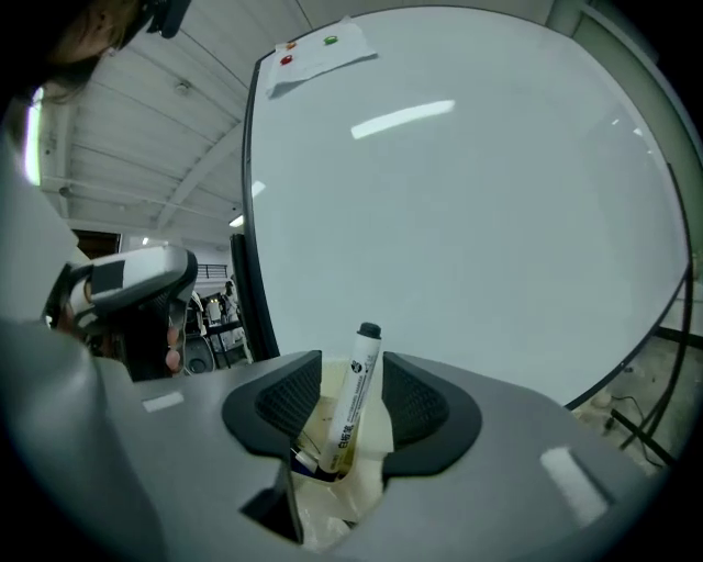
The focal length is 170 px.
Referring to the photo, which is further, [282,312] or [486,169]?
[282,312]

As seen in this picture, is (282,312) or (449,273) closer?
(449,273)

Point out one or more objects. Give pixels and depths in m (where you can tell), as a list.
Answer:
- cream holder [328,497]
- whiteboard [471,198]: 0.121 m
- white marker [355,401]

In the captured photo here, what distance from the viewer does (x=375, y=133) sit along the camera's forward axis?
0.464 ft

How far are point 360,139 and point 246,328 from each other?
25.5cm

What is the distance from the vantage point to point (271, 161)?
179 millimetres

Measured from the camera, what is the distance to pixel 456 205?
125 mm

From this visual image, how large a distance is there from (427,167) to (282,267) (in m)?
0.180

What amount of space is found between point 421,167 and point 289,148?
0.527ft

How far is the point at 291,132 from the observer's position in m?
0.170

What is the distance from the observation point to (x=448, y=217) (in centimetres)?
12.8

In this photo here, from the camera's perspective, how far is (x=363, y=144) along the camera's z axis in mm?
146

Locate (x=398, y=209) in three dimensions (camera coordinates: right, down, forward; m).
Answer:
(0.042, -0.062, 0.140)

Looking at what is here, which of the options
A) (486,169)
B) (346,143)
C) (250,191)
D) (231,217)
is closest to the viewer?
(486,169)

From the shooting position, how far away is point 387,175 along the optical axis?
0.141 metres

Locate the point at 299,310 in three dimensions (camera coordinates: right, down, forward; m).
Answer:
(-0.057, 0.036, 0.172)

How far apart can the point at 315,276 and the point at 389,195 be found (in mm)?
105

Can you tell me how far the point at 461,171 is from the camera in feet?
0.398
